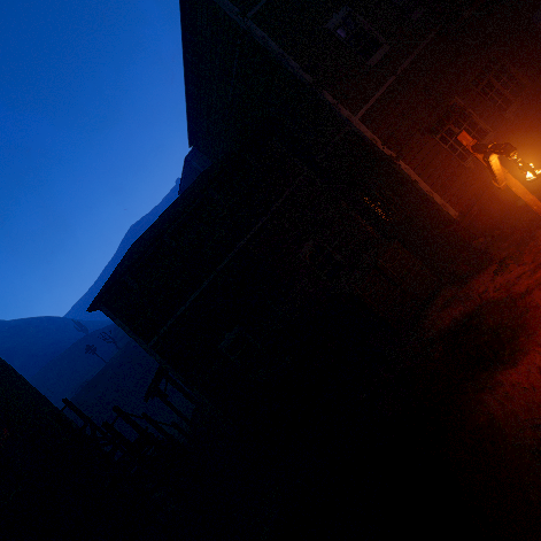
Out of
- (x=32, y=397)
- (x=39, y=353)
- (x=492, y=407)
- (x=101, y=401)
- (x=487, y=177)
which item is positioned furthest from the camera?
(x=39, y=353)

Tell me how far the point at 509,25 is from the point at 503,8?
0.55 meters

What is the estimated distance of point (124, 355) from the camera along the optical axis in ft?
135

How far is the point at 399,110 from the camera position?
10256mm

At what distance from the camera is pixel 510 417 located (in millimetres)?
6373

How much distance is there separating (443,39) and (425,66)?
104cm

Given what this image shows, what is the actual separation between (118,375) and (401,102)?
36187mm

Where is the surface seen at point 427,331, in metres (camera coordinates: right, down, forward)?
(3.98, 1.54, 9.88)

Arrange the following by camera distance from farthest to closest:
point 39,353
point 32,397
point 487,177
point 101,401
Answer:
point 39,353 → point 101,401 → point 32,397 → point 487,177

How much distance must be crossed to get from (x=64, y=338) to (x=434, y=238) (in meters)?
82.7

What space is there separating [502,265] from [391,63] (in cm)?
614

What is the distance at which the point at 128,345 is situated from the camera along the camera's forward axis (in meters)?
43.4

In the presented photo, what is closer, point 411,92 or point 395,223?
point 411,92

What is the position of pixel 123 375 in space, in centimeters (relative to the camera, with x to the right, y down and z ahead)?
(-1497, 1053, 3665)

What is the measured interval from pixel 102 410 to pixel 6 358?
5166 cm

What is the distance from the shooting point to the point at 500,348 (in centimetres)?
759

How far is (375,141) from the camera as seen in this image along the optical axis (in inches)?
395

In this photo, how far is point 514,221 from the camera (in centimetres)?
1045

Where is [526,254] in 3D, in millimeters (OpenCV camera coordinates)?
(5890, -397, 9034)

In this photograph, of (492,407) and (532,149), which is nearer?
(492,407)

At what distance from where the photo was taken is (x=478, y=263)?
983cm

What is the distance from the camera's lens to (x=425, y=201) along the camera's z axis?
10690 millimetres

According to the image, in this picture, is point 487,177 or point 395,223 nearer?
point 487,177
